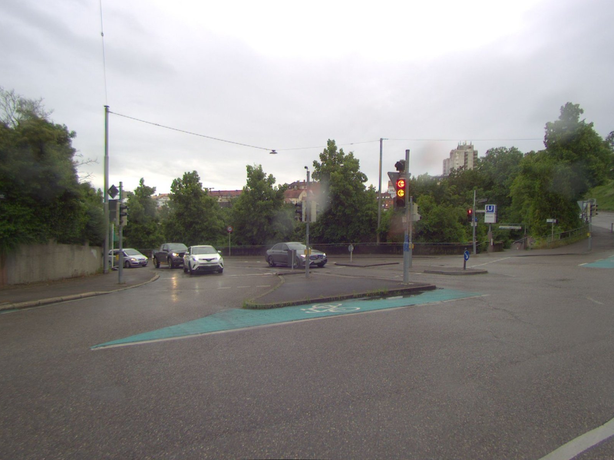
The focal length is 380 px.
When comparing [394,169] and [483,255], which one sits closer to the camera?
[394,169]

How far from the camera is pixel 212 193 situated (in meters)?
44.4

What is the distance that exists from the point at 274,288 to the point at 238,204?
29.5 meters

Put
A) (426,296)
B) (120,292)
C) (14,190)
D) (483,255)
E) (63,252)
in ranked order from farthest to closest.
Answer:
(483,255) > (63,252) > (14,190) > (120,292) > (426,296)

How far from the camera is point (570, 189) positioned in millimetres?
34918

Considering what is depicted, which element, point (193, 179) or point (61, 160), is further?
point (193, 179)

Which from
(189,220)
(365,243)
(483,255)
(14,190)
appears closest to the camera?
(14,190)

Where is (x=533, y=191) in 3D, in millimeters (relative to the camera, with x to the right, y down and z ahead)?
(18990, -3066, 32831)

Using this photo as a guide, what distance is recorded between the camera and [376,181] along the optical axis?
32.4 meters

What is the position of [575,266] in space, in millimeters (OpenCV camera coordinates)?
(11009, 1457, 16096)

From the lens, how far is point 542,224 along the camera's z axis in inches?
1230

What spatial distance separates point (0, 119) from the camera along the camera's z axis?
12.4 m

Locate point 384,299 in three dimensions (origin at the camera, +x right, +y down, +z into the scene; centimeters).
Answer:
(183, 159, 906)

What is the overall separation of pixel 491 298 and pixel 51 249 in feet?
52.6

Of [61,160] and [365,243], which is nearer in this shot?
[61,160]

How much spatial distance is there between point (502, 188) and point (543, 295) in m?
76.4

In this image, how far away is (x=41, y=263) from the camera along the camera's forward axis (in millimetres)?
14500

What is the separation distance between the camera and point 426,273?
14732mm

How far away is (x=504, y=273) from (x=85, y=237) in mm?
18399

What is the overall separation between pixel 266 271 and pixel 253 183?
75.1 feet

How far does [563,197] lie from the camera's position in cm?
3173

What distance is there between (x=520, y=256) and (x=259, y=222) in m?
24.7

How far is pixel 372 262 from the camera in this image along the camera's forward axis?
2056 centimetres
